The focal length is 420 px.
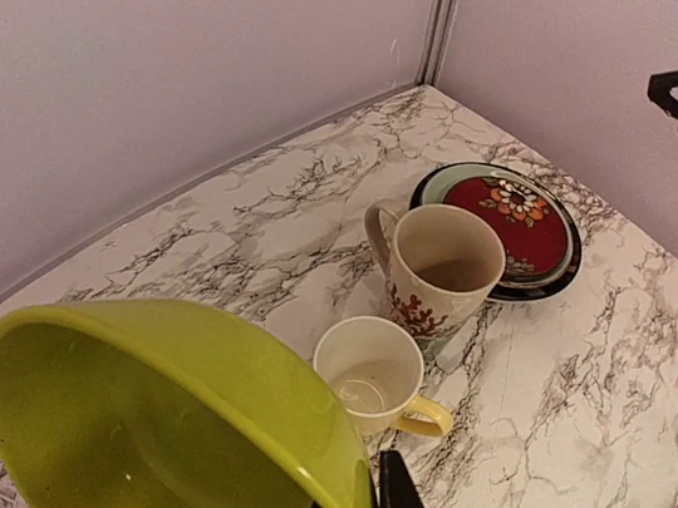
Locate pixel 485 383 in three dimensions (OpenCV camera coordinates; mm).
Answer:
(147, 132, 398)

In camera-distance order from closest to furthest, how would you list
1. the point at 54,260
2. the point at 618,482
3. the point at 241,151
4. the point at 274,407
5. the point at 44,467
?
the point at 274,407
the point at 44,467
the point at 618,482
the point at 54,260
the point at 241,151

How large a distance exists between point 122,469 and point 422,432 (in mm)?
254

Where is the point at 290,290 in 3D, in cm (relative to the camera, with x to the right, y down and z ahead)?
(-5.2, 3.9, 45.5)

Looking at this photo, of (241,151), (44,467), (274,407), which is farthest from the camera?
(241,151)

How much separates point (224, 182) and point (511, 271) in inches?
14.94

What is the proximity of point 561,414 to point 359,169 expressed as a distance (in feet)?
1.333

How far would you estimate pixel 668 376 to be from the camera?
0.399 meters

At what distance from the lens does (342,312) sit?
44.1 centimetres

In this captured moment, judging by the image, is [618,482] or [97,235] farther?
[97,235]

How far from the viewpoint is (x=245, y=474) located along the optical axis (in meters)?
0.121

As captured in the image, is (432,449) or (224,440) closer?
(224,440)

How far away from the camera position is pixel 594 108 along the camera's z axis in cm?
56.1

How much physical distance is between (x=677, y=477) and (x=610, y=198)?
0.462m

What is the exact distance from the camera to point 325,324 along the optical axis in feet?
1.418

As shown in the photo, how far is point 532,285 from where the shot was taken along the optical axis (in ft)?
1.382

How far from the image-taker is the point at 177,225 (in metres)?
0.502

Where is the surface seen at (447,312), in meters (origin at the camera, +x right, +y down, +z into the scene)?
(0.084, 0.046, 0.319)

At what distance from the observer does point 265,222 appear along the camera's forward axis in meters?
0.513

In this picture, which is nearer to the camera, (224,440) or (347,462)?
(347,462)

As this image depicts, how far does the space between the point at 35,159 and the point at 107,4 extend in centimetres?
18.3

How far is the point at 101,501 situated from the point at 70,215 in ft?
1.459

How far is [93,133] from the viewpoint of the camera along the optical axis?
41.7 cm
